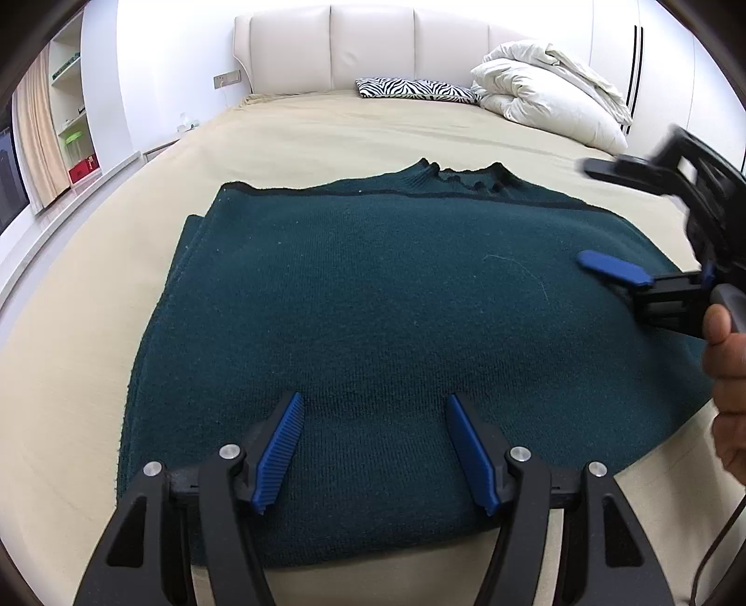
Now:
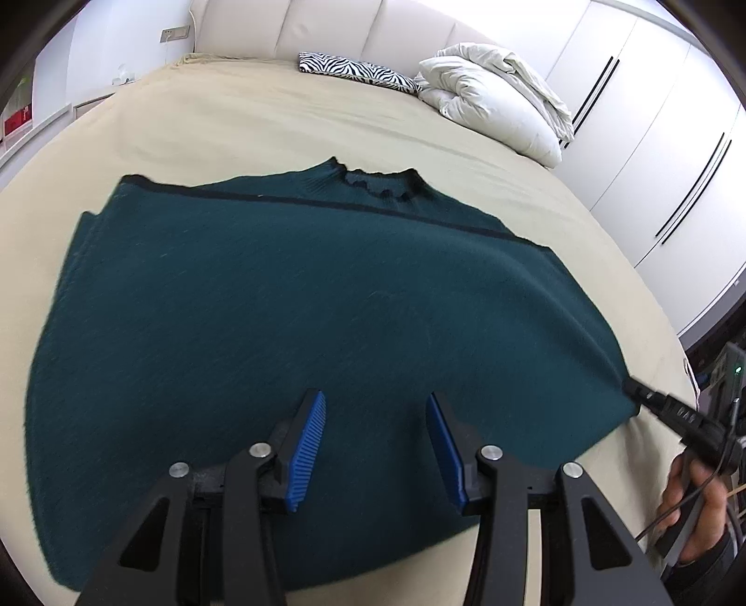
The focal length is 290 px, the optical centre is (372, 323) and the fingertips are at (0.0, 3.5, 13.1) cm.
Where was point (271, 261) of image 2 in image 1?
[390, 237]
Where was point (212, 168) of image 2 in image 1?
[313, 177]
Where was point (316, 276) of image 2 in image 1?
[432, 246]
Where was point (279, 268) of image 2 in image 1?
[397, 241]
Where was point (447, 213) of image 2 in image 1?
[535, 198]
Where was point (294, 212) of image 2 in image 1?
[401, 202]
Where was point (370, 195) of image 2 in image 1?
[465, 188]
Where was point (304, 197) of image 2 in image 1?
[405, 191]
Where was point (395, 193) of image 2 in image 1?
[486, 185]
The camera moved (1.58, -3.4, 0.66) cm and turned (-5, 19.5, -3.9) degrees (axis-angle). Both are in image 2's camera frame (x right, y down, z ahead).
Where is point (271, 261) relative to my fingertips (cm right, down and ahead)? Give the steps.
Same point in image 1: (390, 237)
Lens distortion: small
Without the rotation = (390, 237) rotated by (5, -19.5, 3.9) degrees = (295, 203)
Parallax in y = 203 − 261 = -58 px
Pixels from centre = 203 − 323 = -120 px
Depth = (focal length × move down − pixels from centre × move ahead) ÷ parallax = (290 × (-3.4) − (-120) × 0.66) ÷ (-58) = (-986 − (-79.2)) ÷ (-58) = -906.8 ÷ (-58) = 15.6 cm
Right of the camera ≈ -5.7 cm
Down from the camera ≈ -3.5 cm
Offset = (right, down, depth) − fingertips = (-5.7, -3.5, 15.6) − (0.0, 3.5, 13.1) = (-5.7, -7.0, 2.5) cm
Between the fingers? no
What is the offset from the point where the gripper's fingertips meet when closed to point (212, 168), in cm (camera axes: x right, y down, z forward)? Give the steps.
Same point in image 1: (313, 177)
Lens distortion: too large to triangulate
Depth ≈ 21.6 cm
Right of the camera ≈ -15.1 cm
Down from the camera ≈ -14.7 cm
Offset = (right, down, depth) − fingertips = (-15.1, -14.7, 21.6) − (0.0, 3.5, 13.1) = (-15.1, -18.2, 8.5) cm
Between the fingers? no
